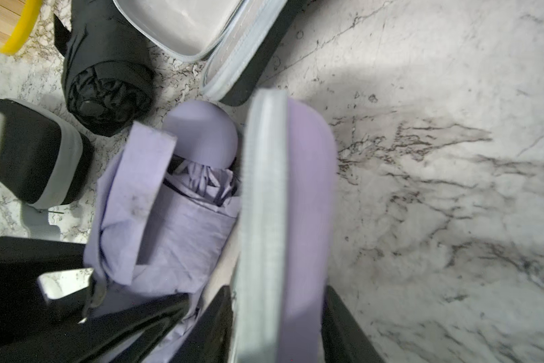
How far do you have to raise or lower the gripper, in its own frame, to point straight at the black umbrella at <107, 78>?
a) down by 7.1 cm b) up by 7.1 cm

b)

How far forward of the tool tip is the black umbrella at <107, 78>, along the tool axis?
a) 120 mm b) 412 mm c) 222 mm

a)

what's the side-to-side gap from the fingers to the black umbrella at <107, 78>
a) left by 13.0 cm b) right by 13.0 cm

a)

